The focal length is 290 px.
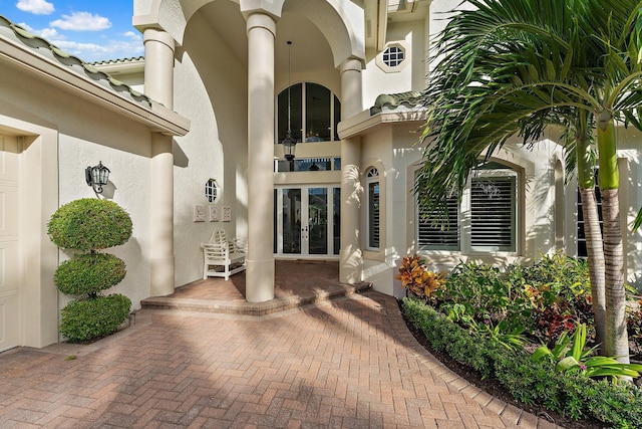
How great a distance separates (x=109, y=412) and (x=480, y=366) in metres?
3.79

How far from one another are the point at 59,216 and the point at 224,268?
447 centimetres

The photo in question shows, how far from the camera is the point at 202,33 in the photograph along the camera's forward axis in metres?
7.50

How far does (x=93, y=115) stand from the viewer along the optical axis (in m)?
4.80

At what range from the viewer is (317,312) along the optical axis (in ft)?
18.0

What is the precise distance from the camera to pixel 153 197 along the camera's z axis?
19.7 feet

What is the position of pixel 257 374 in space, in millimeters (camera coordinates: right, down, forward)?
(-748, 1872, 3395)

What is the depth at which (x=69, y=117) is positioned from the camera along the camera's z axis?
14.5 feet

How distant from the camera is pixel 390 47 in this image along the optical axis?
8.70 meters

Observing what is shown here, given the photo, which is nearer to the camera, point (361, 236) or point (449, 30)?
point (449, 30)

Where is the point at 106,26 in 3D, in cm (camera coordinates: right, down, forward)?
(-840, -736, 1134)

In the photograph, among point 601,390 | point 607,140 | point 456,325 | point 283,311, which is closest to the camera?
point 601,390

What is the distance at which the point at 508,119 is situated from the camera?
3312 millimetres

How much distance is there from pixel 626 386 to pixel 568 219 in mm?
5177

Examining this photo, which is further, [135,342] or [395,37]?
[395,37]

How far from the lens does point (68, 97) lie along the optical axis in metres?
4.41

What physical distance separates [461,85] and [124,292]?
6.29 metres

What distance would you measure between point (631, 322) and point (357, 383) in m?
3.83

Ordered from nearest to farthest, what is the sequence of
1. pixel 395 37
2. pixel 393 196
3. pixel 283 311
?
1. pixel 283 311
2. pixel 393 196
3. pixel 395 37

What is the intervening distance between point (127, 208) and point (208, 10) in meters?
5.37

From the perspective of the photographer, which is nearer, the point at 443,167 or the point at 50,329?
the point at 443,167

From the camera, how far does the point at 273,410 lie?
109 inches

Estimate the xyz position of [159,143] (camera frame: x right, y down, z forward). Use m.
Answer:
(-3.37, -1.49, 6.05)
